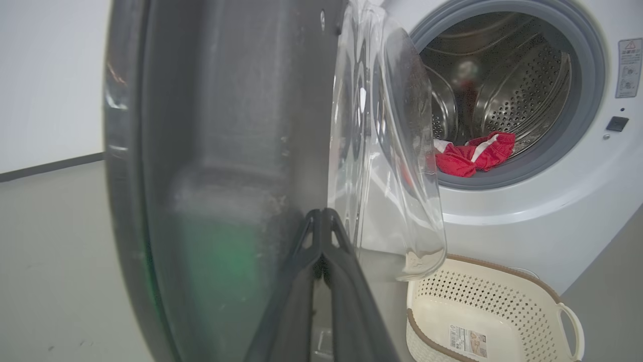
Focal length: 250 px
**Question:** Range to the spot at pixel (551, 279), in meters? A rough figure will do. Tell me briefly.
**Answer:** The spot at pixel (551, 279) appears at a camera distance of 0.50 m.

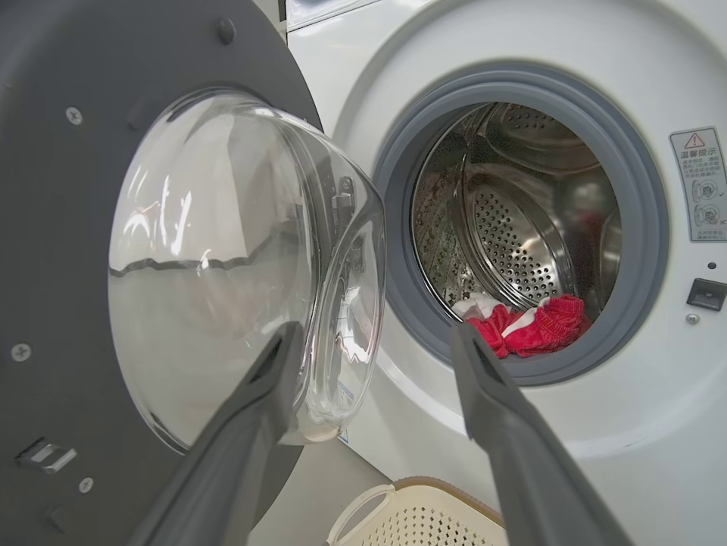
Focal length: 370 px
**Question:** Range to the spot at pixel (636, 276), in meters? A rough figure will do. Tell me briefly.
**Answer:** The spot at pixel (636, 276) appears at a camera distance of 0.30 m.

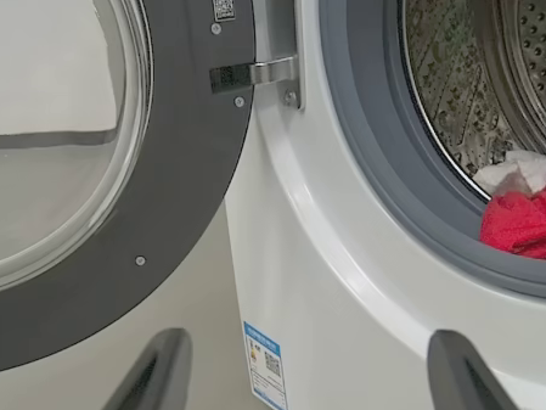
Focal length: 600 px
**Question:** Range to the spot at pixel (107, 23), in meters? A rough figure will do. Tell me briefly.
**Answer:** The spot at pixel (107, 23) appears at a camera distance of 0.40 m.

